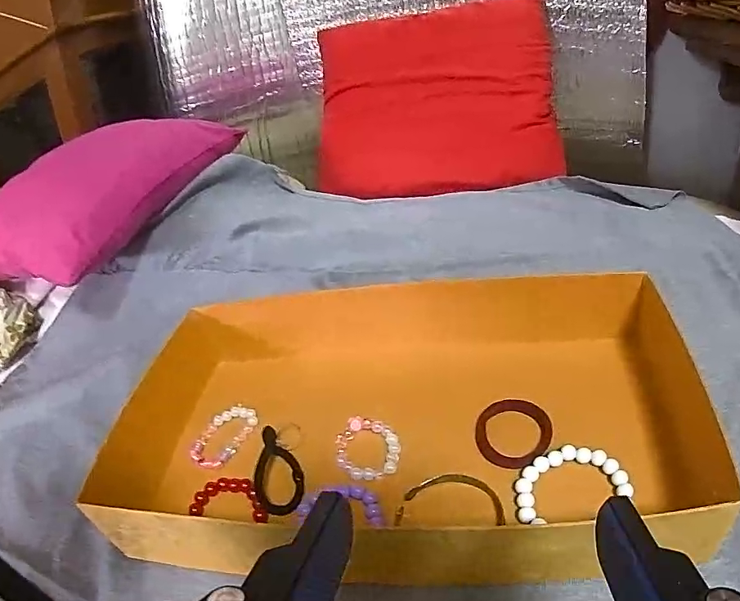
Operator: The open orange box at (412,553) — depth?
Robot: 20.8 centimetres
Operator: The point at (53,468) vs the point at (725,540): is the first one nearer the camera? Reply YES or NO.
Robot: NO
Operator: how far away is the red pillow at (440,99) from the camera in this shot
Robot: 77.6 centimetres
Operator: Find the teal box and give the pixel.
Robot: I can't find the teal box in this picture.
